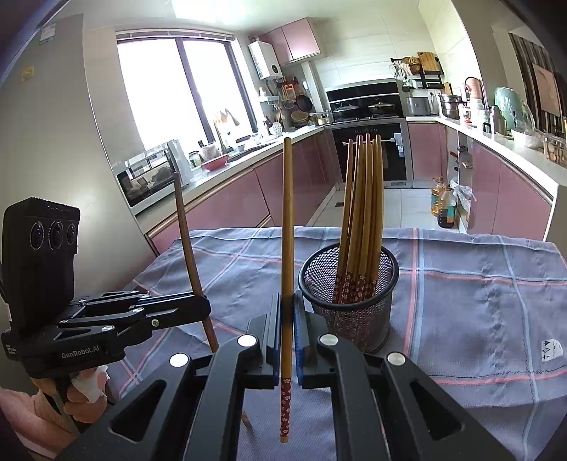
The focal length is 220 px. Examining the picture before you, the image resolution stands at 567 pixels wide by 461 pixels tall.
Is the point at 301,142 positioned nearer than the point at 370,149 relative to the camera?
No

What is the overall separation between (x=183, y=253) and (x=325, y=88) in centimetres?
277.7

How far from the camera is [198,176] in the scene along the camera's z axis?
1.14 meters

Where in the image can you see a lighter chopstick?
(287,227)

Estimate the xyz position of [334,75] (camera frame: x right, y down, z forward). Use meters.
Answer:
(0.620, -2.139, 2.067)

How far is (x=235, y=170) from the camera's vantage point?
106.4cm

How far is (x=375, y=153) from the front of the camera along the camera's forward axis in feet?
0.62

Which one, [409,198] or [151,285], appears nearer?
[151,285]

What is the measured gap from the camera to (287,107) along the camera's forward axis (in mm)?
2356

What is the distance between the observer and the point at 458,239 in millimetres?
270

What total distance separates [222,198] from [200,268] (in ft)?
2.06

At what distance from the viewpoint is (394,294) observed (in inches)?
9.83

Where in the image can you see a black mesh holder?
(373,322)

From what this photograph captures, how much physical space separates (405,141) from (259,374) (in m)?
2.38

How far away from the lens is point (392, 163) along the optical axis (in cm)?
200.3

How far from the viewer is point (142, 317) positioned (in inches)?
4.15

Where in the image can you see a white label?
(551, 349)

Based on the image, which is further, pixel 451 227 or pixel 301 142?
pixel 301 142

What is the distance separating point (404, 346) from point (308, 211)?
1712mm

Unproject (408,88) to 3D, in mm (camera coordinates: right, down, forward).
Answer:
(1432, -1828, 1731)
